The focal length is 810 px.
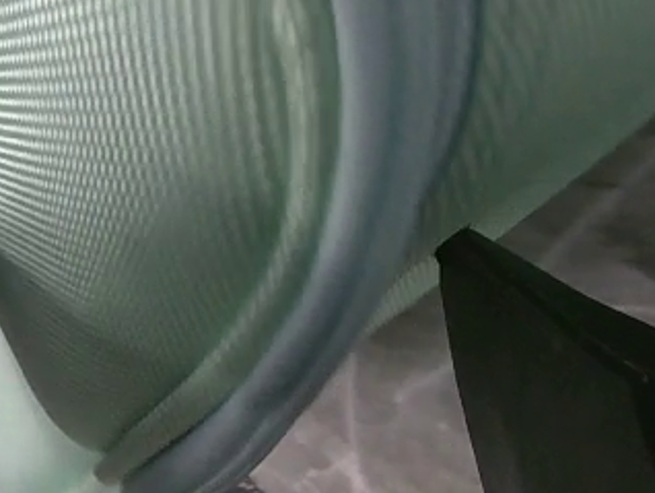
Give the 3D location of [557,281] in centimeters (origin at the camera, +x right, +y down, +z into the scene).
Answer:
(3.1, 0.4, 11.7)

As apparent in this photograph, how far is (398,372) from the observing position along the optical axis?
226mm

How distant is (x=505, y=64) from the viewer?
0.09 metres

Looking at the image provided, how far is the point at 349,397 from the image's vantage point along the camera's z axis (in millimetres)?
249

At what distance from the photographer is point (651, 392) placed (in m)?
0.08

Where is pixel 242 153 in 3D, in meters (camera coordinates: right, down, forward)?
(-0.009, -0.010, 0.086)

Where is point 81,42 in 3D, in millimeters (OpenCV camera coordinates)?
(-29, -24, 91)

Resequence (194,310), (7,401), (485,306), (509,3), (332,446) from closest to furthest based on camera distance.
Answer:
(509,3)
(194,310)
(485,306)
(7,401)
(332,446)

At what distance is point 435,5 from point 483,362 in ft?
0.22

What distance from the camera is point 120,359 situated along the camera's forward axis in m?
0.12

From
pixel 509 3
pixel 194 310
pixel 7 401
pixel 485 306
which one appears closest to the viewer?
pixel 509 3

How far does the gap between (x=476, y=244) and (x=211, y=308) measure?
0.171ft

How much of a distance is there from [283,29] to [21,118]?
0.05 meters

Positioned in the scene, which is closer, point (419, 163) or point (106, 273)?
point (419, 163)

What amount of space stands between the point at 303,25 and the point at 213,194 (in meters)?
0.03

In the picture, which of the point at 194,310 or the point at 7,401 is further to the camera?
the point at 7,401

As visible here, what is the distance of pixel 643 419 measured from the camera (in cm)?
8.1

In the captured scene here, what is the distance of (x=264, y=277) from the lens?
0.09 meters

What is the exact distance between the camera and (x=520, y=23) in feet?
0.28

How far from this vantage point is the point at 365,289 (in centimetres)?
9.1

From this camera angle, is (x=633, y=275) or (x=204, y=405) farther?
(x=633, y=275)
